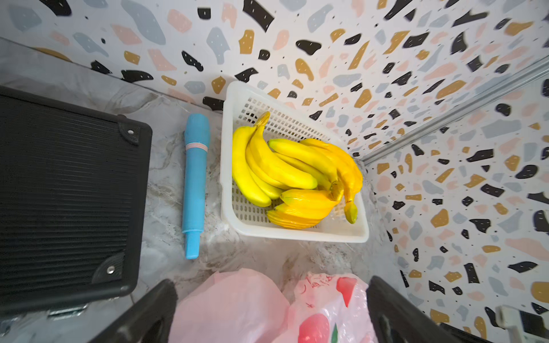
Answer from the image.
Query: How do the blue cylinder @ <194, 184> and the black case @ <68, 193> compare, which is closer to the camera? Answer in a sentence.
Result: The black case is closest.
Query: I want to know how far the blue cylinder @ <194, 184> is from the crumpled pink plastic bag @ <253, 305>. Roughly is fine. Tell me briefly.
Result: 19 cm
Query: The blue cylinder @ <194, 184>, length end to end? Roughly is fine. Answer in a sentence.
Result: It comes to about 23 cm.
